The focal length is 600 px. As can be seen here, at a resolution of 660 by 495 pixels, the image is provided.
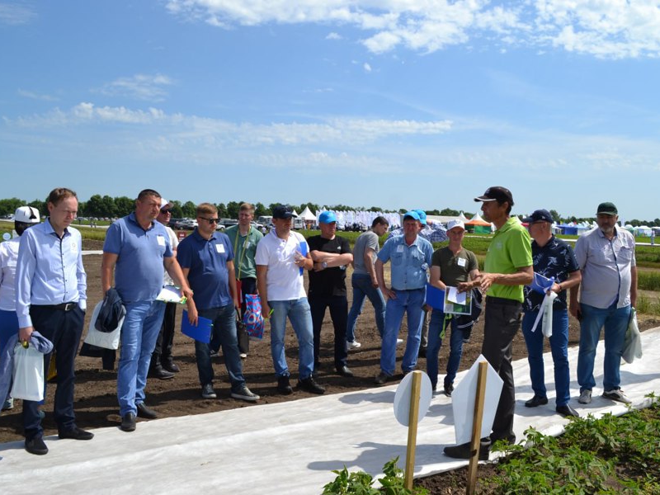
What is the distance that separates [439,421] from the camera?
5.81 meters

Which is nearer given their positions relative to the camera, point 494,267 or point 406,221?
point 494,267

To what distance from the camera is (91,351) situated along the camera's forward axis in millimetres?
5427

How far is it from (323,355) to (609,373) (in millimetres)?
3907

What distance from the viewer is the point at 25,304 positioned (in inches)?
182

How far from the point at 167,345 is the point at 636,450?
5.36 meters

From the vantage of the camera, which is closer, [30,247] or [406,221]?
[30,247]

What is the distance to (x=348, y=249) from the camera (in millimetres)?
7360

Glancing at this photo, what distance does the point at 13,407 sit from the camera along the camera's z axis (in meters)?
6.03

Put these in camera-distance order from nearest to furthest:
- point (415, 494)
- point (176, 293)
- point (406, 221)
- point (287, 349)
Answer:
1. point (415, 494)
2. point (176, 293)
3. point (406, 221)
4. point (287, 349)

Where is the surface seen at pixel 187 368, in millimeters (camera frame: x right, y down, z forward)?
(-1860, 1581, 7857)

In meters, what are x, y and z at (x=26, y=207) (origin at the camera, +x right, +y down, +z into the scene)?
(-2.82, -0.37, 5.58)

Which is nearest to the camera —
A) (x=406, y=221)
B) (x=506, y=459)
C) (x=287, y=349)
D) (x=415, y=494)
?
(x=415, y=494)

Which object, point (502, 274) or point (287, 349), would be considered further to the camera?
point (287, 349)

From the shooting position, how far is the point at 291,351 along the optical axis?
908 centimetres

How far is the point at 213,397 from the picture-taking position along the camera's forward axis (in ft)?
21.1

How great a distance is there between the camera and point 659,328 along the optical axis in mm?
10664

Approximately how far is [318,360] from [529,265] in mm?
3392

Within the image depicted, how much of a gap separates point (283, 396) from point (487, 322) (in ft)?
8.60

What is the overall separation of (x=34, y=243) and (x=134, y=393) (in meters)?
1.61

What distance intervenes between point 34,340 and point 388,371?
4040mm

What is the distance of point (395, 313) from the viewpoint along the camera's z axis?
7.22 meters

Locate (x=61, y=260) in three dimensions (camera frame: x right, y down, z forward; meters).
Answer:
(-2.19, 0.10, 4.91)
